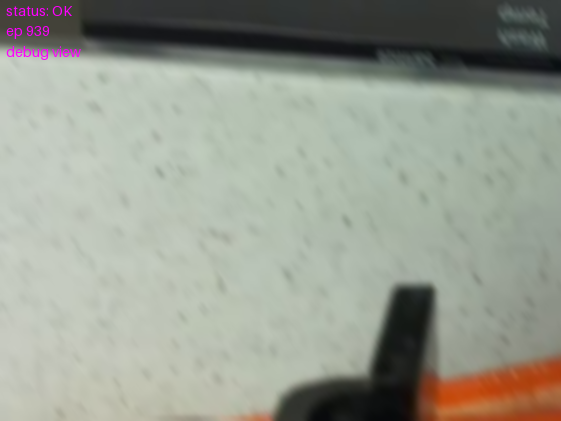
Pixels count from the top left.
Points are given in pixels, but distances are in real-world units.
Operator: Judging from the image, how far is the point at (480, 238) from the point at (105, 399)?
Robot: 0.107 metres
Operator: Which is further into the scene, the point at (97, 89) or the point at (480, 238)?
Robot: The point at (97, 89)
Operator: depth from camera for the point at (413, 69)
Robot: 0.219 metres
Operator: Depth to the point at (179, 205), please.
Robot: 0.230 metres
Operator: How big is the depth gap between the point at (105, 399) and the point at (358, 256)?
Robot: 0.039 metres
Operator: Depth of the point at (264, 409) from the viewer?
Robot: 0.234 metres
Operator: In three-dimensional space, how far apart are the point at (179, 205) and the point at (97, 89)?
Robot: 0.032 metres
